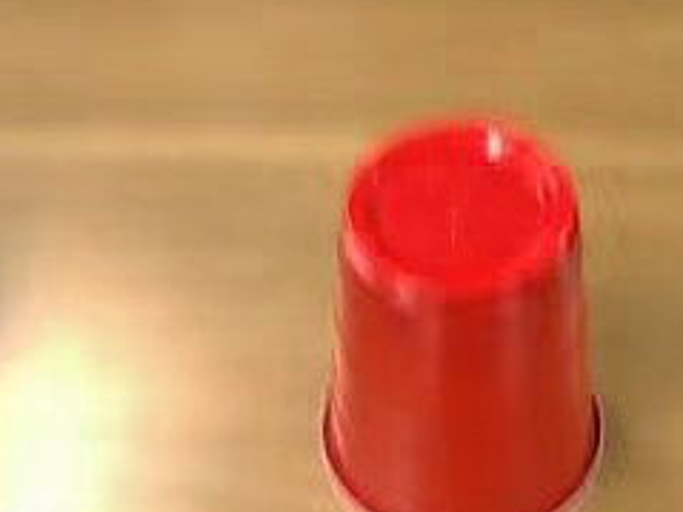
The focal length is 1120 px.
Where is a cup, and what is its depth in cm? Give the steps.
Position in the image: (461, 410)
Edges: (335, 333), (584, 333)
Size in the image = 584 - 335 = 249 px
Real size ~ 7.1 cm
Distance = focal length * real size / size in the image = 1120 * 7.1 / 249 = 31.9 cm
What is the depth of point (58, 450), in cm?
38.7
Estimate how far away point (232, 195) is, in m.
0.447
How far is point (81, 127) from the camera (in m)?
0.470
